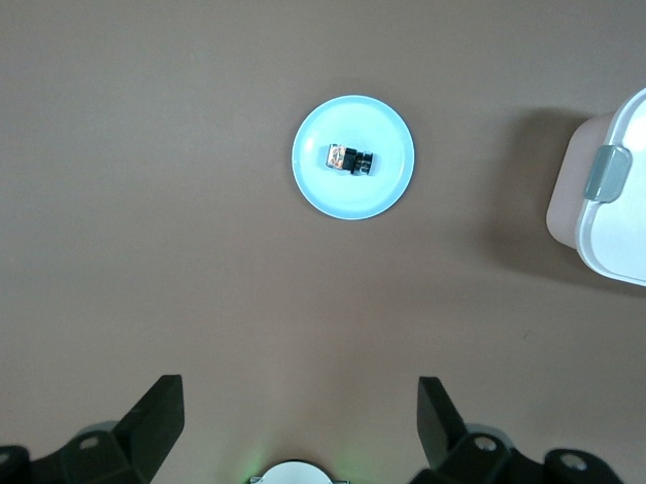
depth of point (30, 297)
(Unit: millimetres) Roughly is fine. Just the number.
693
How far would I have to move to get from point (453, 320) to point (547, 66) in a straight line, in millimetres? Roughly is fine. Just the number.
417
How far apart are point (212, 147) and point (79, 373) in real space, point to point, in millimetres? Roughly is fine. Just the number.
476
Depth check: which is nearer the camera, point (79, 373) or point (77, 54)?
point (77, 54)
Estimate how far from the lens point (212, 147) is. (Unit: millimetres) Roughly is fine. Just the number.
633
how far away is point (453, 320) from the camera in this shot
(Unit: millimetres) Roughly is fine. Just the number.
665
distance from point (217, 336) to point (30, 297), in millimetres? Roughly is fine. Just the number.
335
